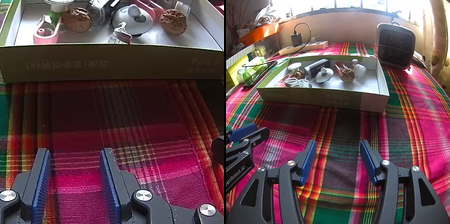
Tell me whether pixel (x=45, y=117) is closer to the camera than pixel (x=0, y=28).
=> Yes.
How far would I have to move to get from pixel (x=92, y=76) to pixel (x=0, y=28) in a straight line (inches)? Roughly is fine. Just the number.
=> 5
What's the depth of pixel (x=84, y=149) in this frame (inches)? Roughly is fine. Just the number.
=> 5
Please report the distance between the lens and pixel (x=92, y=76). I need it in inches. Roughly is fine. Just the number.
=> 6
